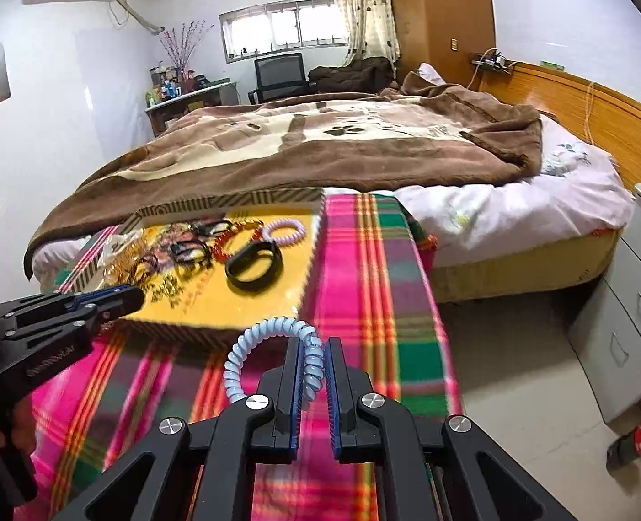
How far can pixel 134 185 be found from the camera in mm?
684

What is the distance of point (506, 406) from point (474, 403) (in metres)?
0.104

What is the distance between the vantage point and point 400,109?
3.891ft

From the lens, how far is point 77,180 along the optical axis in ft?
4.000

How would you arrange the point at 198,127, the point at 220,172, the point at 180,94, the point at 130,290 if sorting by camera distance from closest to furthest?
the point at 130,290 → the point at 220,172 → the point at 198,127 → the point at 180,94

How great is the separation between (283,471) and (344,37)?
2870 millimetres

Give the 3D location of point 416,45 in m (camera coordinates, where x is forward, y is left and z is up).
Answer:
(1.529, -0.712, 1.587)

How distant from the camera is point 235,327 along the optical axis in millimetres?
205

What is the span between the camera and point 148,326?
0.739 ft

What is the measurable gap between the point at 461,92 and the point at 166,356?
63.23 inches

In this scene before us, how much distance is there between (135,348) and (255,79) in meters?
2.658

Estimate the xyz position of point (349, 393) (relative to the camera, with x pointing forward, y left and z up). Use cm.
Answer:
(7.8, -0.9, -4.0)

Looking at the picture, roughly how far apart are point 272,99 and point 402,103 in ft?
4.262

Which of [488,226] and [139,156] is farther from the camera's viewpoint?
[139,156]

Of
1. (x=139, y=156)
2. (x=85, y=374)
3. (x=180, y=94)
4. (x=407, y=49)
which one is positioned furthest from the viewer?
(x=180, y=94)

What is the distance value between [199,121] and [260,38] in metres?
1.452

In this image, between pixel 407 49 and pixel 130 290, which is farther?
pixel 407 49

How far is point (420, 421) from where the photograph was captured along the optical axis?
6.8 cm

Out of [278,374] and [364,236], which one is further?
[364,236]

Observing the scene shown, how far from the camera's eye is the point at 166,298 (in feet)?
0.930

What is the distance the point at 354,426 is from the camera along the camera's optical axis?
67 millimetres

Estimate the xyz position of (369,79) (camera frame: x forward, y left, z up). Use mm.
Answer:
(1893, -398, 1454)

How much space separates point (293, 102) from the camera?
151.6cm
